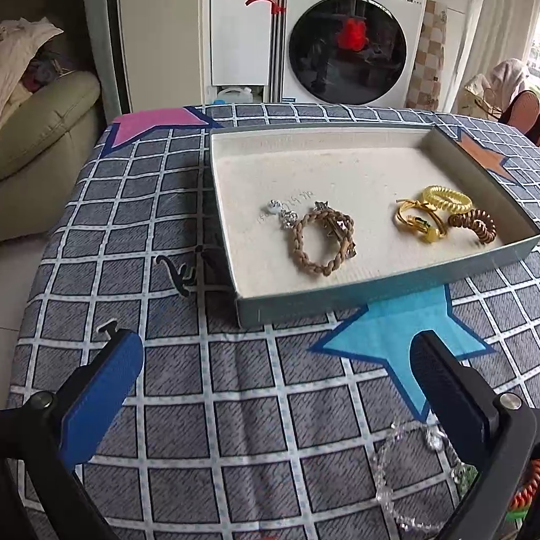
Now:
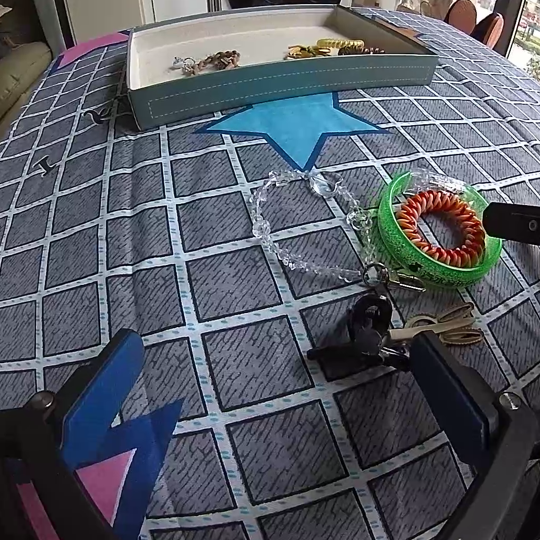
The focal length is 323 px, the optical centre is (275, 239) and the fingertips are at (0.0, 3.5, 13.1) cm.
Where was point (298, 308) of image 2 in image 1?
out of view
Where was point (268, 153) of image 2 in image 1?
[389, 392]
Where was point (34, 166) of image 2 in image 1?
[98, 331]
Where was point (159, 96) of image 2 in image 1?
[272, 303]
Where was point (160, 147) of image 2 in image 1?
[272, 367]
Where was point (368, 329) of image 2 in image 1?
out of view
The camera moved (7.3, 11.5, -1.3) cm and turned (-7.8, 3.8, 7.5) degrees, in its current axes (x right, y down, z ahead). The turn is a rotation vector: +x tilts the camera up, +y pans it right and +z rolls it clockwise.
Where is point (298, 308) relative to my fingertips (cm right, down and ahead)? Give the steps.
Same point in image 1: out of view, so can't triangulate
Depth by eye ≈ 13.8 cm
Right of the camera = (x - centre x) × depth / focal length = (298 - 275) × 13.8 / 323 = 1.0 cm
Down from the camera = (y - centre y) × depth / focal length = (308 - 239) × 13.8 / 323 = 2.9 cm
From the fingertips = (right, down, depth) - fingertips = (1.0, 2.9, 13.8) - (0.0, 3.5, 13.1) = (1.0, -0.6, 0.7) cm
Would the fingertips close on that exact spot? maybe
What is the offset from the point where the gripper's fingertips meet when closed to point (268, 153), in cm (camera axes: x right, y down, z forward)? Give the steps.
Same point in image 1: (389, 392)
Lens distortion: too large to triangulate
Depth by eye ≈ 20.2 cm
Right of the camera = (x - centre x) × depth / focal length = (268 - 275) × 20.2 / 323 = -0.4 cm
Down from the camera = (y - centre y) × depth / focal length = (153 - 239) × 20.2 / 323 = -5.4 cm
From the fingertips = (right, down, depth) - fingertips = (-0.4, -5.4, 20.2) - (0.0, 3.5, 13.1) = (-0.4, -8.9, 7.1) cm
Would the fingertips close on that exact spot? no
